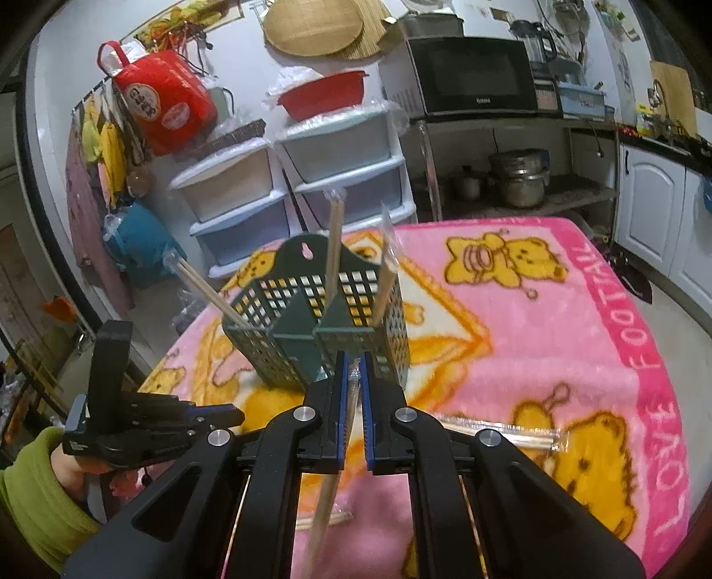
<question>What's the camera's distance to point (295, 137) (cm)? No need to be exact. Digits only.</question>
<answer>63</answer>
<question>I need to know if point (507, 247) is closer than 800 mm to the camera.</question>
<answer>Yes</answer>
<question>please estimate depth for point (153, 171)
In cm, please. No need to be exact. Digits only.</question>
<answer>84</answer>
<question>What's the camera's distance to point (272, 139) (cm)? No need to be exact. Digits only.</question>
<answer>68</answer>
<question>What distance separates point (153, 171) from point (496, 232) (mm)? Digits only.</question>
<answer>1245</answer>
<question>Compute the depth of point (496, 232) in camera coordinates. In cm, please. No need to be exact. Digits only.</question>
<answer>48</answer>
